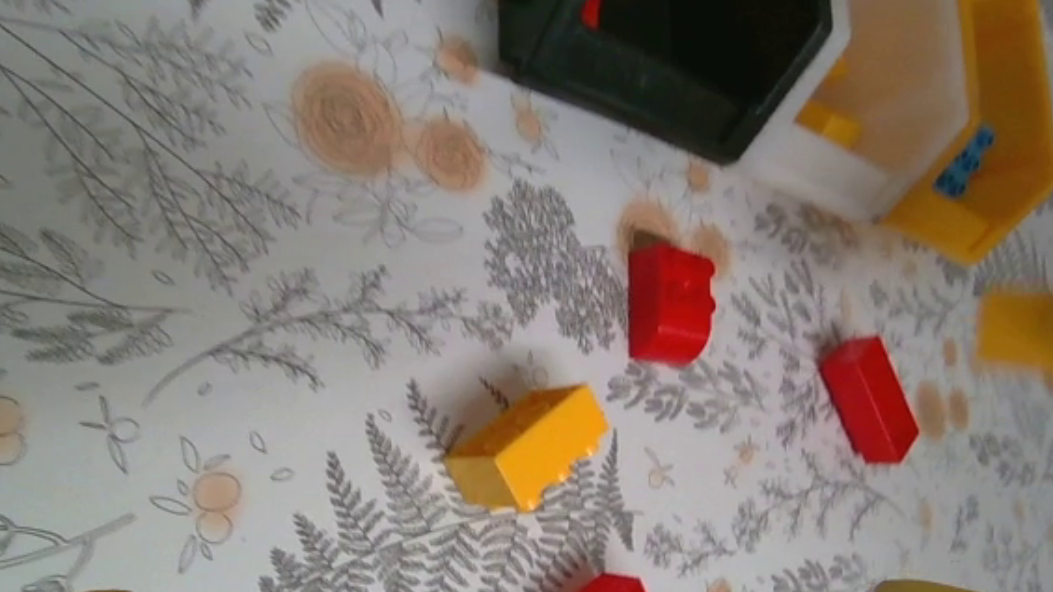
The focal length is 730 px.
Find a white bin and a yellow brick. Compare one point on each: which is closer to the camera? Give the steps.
White bin: at (876, 148), depth ≈ 38.3 cm
Yellow brick: at (526, 445), depth ≈ 23.4 cm
Comparison: 23.4 < 38.3
Closer to the camera: yellow brick
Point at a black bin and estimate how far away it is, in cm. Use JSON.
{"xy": [690, 17], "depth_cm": 34.0}
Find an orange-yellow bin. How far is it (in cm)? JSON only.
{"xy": [1007, 73], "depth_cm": 44.5}
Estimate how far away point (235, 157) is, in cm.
22.4
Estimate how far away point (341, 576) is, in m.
0.226
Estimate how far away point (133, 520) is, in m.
0.194
